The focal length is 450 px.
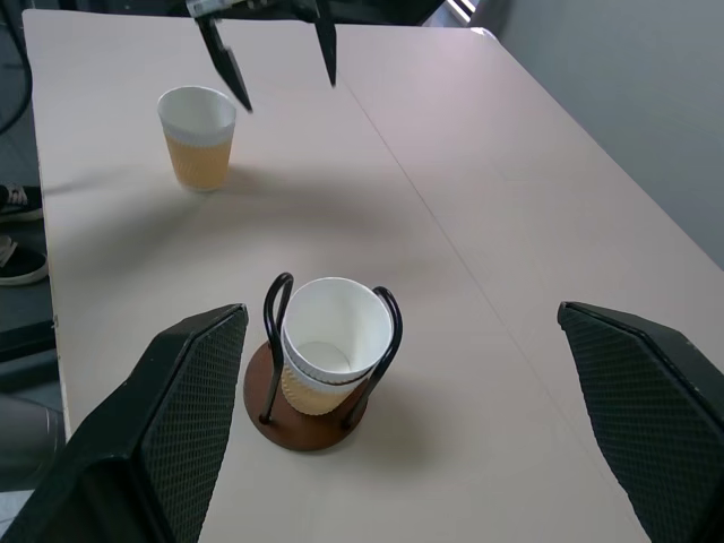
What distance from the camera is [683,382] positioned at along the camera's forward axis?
6.6cm

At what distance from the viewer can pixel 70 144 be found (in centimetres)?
45.1

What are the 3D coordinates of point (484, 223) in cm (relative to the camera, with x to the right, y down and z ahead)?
(15.4, -5.8, 53.7)

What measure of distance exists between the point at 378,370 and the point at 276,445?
0.393 ft

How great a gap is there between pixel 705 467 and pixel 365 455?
0.311 meters

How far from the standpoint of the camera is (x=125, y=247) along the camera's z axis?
15.83 inches

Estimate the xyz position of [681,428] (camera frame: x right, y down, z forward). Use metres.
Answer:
(0.048, 0.023, 0.065)

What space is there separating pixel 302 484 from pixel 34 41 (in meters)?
0.583

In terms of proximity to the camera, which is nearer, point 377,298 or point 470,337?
point 377,298

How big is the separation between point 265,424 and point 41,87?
0.446m

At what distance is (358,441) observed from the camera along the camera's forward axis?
0.353 m

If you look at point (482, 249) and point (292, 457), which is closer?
point (292, 457)

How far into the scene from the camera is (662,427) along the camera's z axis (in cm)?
6.9

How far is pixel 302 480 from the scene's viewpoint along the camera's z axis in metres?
0.328

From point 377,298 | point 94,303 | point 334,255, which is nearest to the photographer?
point 377,298

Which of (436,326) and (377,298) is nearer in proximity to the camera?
(377,298)

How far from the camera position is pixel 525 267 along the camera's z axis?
0.511 metres

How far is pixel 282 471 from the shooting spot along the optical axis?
0.327m

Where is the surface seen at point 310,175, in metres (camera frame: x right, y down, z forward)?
(-0.053, -0.110, 0.510)

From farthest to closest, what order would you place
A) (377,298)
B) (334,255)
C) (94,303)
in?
(334,255) > (94,303) > (377,298)

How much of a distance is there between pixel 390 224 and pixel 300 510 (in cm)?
29.9

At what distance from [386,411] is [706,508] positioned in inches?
12.59

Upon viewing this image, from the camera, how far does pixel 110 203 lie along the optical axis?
1.392 feet
